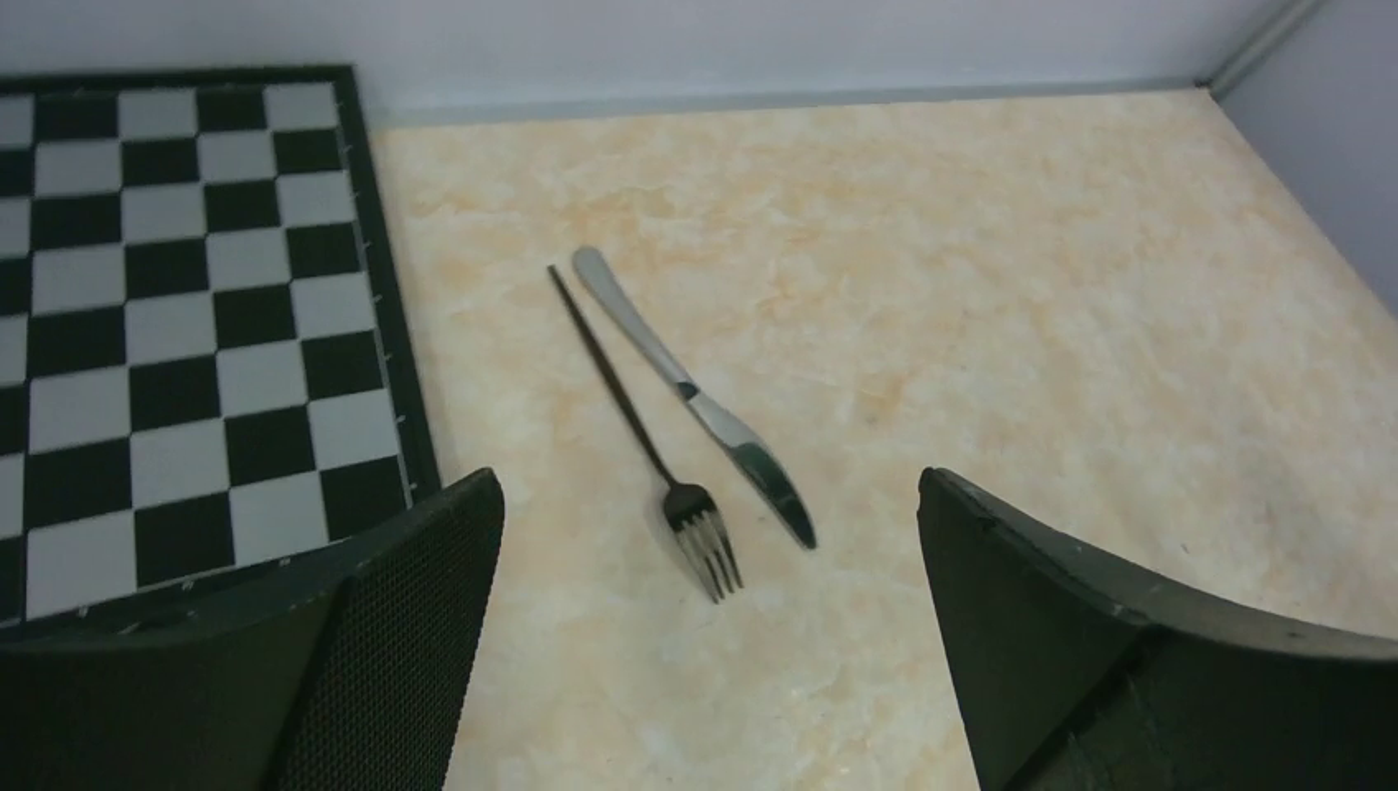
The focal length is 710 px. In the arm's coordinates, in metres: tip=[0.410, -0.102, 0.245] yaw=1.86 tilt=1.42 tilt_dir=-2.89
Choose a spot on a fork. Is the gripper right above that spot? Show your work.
Fork: pixel (691, 511)
Going straight down, the gripper lands at: (603, 678)
Offset right in the image ≈ 0.037 m
Offset up in the image ≈ 0.080 m
Image right, in the arm's axes = (cos(yaw), sin(yaw)) = (cos(1.86), sin(1.86)) = (-0.285, 0.958)
Image up, in the arm's axes = (-sin(yaw), cos(yaw)) = (-0.958, -0.285)
Move = offset right × image right + offset up × image up = 0.037 × (-0.285, 0.958) + 0.080 × (-0.958, -0.285) = (-0.087, 0.013) m
New position = tip + move = (0.410, -0.102) + (-0.087, 0.013) = (0.323, -0.089) m
Length of the move = √((-0.087)² + 0.013²) = 0.088 m
Lined up (within 0.02 m)? 0.088 ≥ 0.02, so no
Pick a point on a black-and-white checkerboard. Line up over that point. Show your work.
Black-and-white checkerboard: pixel (216, 445)
Going straight down, the gripper lands at: (603, 678)
Offset right in the image ≈ -0.184 m
Offset up in the image ≈ 0.086 m
Image right, in the arm's axes = (cos(yaw), sin(yaw)) = (cos(1.86), sin(1.86)) = (-0.285, 0.958)
Image up, in the arm's axes = (-sin(yaw), cos(yaw)) = (-0.958, -0.285)
Move = offset right × image right + offset up × image up = -0.184 × (-0.285, 0.958) + 0.086 × (-0.958, -0.285) = (-0.030, -0.201) m
New position = tip + move = (0.410, -0.102) + (-0.030, -0.201) = (0.380, -0.303) m
Length of the move = √((-0.030)² + (-0.201)²) = 0.203 m
Lined up to begin with (within 0.02 m)? 0.203 ≥ 0.02, so no
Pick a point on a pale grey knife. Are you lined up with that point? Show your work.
Pale grey knife: pixel (741, 440)
Going straight down, the gripper lands at: (603, 678)
Offset right in the image ≈ 0.068 m
Offset up in the image ≈ 0.130 m
Image right, in the arm's axes = (cos(yaw), sin(yaw)) = (cos(1.86), sin(1.86)) = (-0.285, 0.958)
Image up, in the arm's axes = (-sin(yaw), cos(yaw)) = (-0.958, -0.285)
Move = offset right × image right + offset up × image up = 0.068 × (-0.285, 0.958) + 0.130 × (-0.958, -0.285) = (-0.144, 0.028) m
New position = tip + move = (0.410, -0.102) + (-0.144, 0.028) = (0.266, -0.074) m
Length of the move = √((-0.144)² + 0.028²) = 0.147 m
Lined up (within 0.02 m)? 0.147 ≥ 0.02, so no
